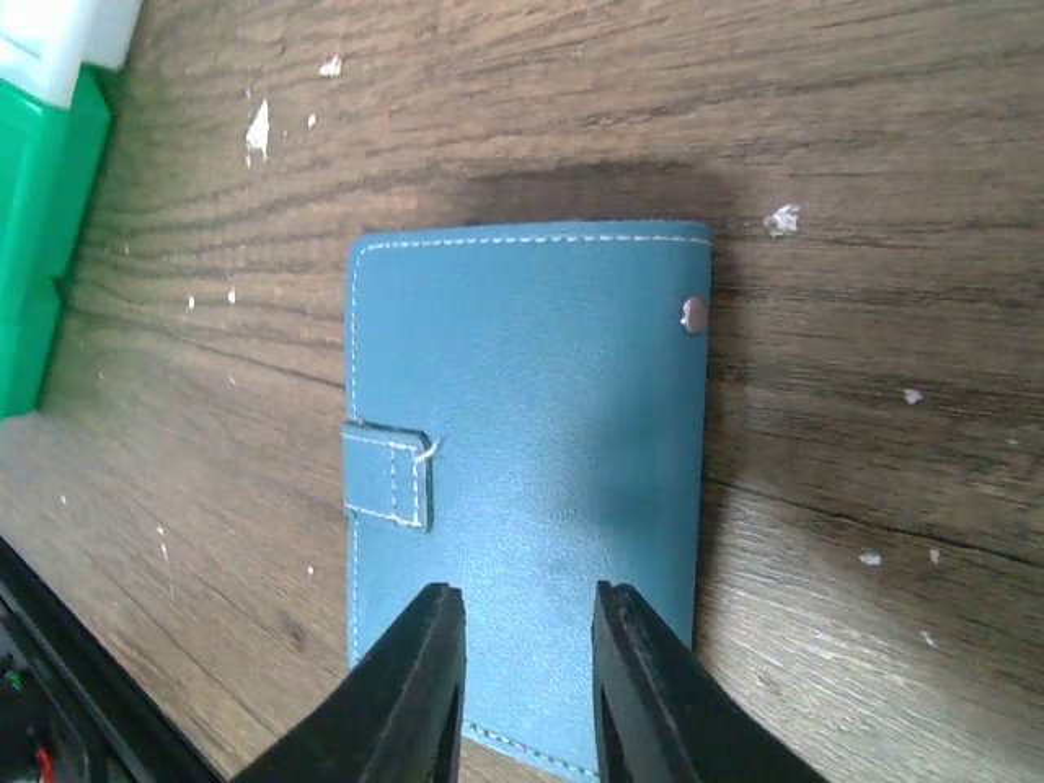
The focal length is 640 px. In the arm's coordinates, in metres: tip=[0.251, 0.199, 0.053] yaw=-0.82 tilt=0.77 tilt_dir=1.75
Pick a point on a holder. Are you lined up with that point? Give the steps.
Holder: at (530, 490)
Where the gripper would land if lowered vertically: (604, 583)
Gap right in the image ~ -0.015 m
Gap up in the image ~ 0.015 m
Image right, in the arm's axes = (cos(yaw), sin(yaw)) = (cos(-0.82), sin(-0.82)) = (0.682, -0.731)
Image up, in the arm's axes = (-sin(yaw), cos(yaw)) = (0.731, 0.682)
Move = gap right * image right + gap up * image up = -0.015 * (0.682, -0.731) + 0.015 * (0.731, 0.682) = (0.001, 0.021) m
New position = tip + move = (0.251, 0.199) + (0.001, 0.021) = (0.252, 0.220) m
Length of the move = sqrt(0.001**2 + 0.021**2) = 0.021 m
Lined up (within 0.02 m)? 0.021 >= 0.02, so no
